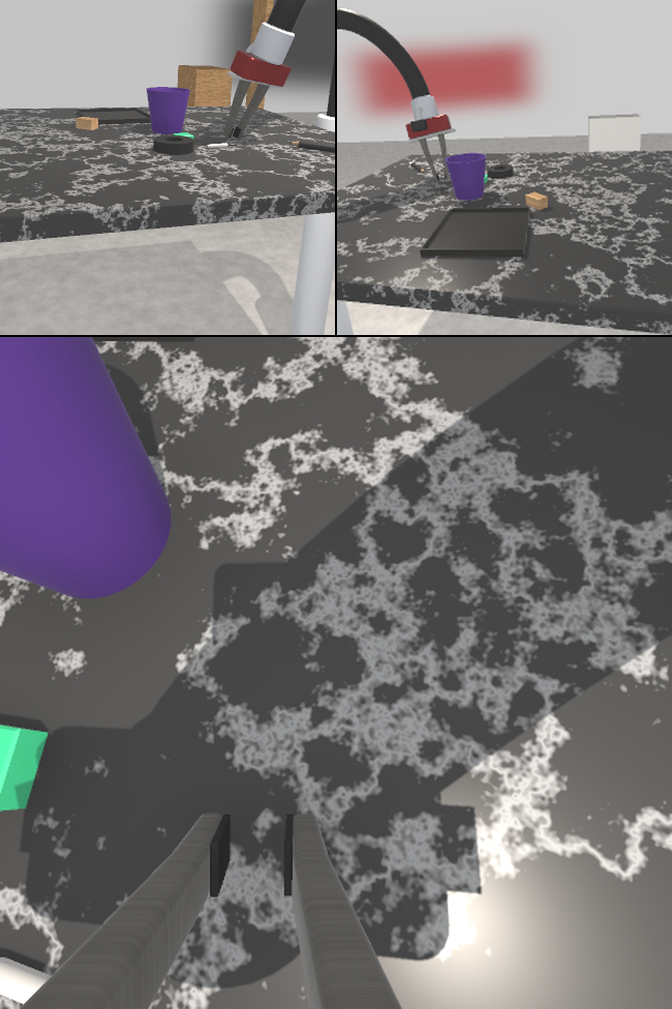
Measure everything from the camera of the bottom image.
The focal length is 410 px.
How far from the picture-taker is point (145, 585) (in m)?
0.158

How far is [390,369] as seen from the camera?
6.82 inches

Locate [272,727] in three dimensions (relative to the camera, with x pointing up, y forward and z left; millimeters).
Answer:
(-19, 140, 22)

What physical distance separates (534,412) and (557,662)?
0.321ft

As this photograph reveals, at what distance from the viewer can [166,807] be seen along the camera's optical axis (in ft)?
0.448

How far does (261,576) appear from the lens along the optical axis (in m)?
0.155

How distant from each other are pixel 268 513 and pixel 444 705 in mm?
100

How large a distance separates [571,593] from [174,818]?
15.3cm

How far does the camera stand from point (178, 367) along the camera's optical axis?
0.185 m

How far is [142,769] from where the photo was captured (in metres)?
0.140

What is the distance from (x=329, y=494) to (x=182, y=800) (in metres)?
0.126

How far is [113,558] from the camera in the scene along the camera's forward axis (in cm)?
13.9

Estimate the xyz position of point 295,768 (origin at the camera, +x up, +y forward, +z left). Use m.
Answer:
(-0.032, 0.136, 0.014)

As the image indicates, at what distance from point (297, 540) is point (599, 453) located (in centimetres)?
11.3

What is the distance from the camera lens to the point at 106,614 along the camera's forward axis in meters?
0.156

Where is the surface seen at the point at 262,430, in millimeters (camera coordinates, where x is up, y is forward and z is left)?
(102, 172, 31)

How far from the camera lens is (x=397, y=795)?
13.2 centimetres
